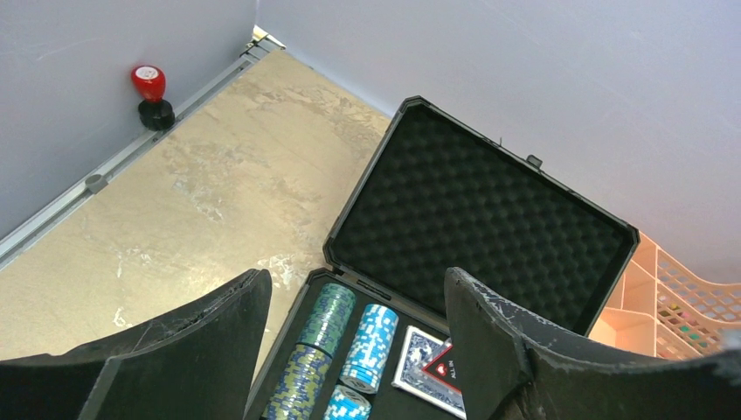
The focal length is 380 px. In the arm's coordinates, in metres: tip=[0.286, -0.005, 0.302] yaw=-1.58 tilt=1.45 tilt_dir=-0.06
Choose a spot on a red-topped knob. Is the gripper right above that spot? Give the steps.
Red-topped knob: at (148, 76)
Going straight down, the gripper lands at: (251, 395)
Gap right in the image ≈ -0.190 m
Gap up in the image ≈ 0.320 m
Image right, in the arm's axes = (cos(yaw), sin(yaw)) = (cos(-1.58), sin(-1.58)) = (-0.009, -1.000)
Image up, in the arm's axes = (-sin(yaw), cos(yaw)) = (1.000, -0.009)
Move = gap right × image right + gap up × image up = -0.190 × (-0.009, -1.000) + 0.320 × (1.000, -0.009) = (0.322, 0.187) m
Target = tip + move = (0.286, -0.005) + (0.322, 0.187) = (0.608, 0.182) m
Distance to move = √(0.322² + 0.187²) = 0.372 m
Lined up (within 0.02 m)? 0.372 ≥ 0.02, so no
